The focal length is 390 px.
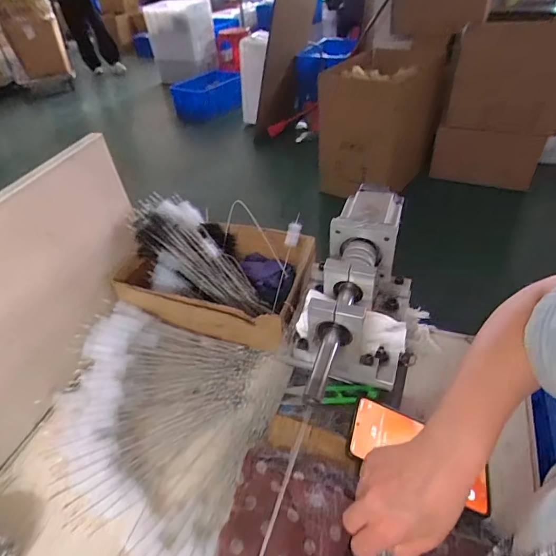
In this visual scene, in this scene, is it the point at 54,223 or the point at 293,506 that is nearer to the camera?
the point at 293,506

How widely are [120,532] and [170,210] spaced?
452 millimetres

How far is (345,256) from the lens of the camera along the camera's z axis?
0.508 metres

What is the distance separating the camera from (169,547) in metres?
0.405

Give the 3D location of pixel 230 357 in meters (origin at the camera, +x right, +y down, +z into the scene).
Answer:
(-0.070, 0.118, 0.578)

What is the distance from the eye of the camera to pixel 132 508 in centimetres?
42.8

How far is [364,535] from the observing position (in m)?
0.328

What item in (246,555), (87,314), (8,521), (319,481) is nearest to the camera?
(246,555)

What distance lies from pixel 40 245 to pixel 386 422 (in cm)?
48.6

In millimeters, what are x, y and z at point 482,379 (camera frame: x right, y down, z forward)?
(195, 96, 373)

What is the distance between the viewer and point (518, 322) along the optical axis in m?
0.389

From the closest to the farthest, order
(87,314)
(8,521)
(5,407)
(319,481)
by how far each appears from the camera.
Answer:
(319,481) < (8,521) < (5,407) < (87,314)

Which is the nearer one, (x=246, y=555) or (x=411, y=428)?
(x=246, y=555)

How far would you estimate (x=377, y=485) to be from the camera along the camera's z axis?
32.5 centimetres

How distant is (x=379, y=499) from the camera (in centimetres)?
31.5

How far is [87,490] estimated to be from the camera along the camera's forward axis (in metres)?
0.430

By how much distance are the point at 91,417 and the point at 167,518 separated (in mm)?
155

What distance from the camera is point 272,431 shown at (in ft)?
1.513

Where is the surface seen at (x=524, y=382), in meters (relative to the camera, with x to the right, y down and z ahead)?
(0.224, 0.095, 0.356)

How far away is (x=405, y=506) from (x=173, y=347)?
37.3cm

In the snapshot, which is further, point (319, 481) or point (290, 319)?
point (290, 319)

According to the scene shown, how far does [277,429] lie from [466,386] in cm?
21.3

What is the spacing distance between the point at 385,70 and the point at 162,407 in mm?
2117
